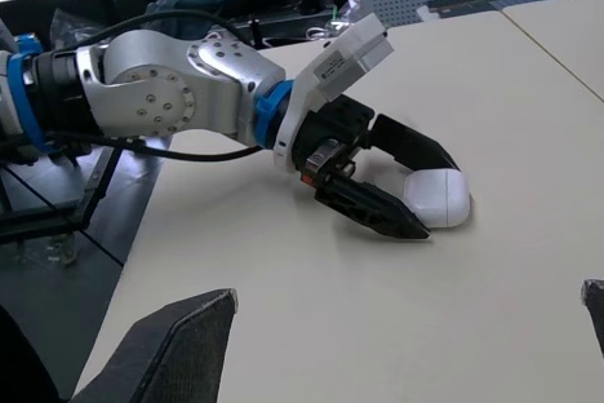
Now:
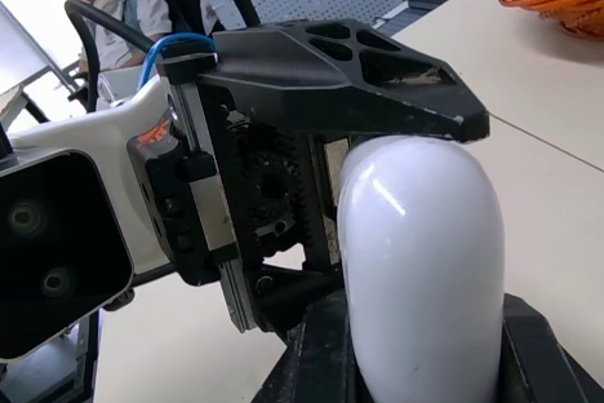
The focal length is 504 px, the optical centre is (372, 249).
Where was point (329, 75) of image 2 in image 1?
moved
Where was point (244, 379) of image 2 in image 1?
[303, 232]
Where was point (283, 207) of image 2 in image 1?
moved
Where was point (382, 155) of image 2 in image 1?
moved
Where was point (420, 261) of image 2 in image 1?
moved
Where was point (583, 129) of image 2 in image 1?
out of view
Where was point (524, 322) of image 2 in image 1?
on the gripper
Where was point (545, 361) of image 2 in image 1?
on the gripper
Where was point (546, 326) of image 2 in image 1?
on the gripper
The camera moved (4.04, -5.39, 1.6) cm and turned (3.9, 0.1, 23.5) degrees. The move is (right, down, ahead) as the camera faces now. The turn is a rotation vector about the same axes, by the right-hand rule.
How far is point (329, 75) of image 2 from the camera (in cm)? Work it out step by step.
Match in image 1: it moved, so can't triangulate
Depth by eye ≈ 8.3 cm
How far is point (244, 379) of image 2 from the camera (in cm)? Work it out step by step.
Match in image 1: (303, 232)
Lens distortion: small
Corrected for the turn = (303, 232) rotated by (-3.9, -0.1, -23.5) degrees = (308, 295)
Shift in y = 295 - 379 = -84 px
Pixels from centre = 295 - 249 = 46 px
Depth = (focal length × move down - pixels from centre × move ahead) / shift = (504 × (-5.39) - 46 × 1.6) / (-84) = (-2716.56 - 73.6) / (-84) = -2790.16 / (-84) = 33.2 cm
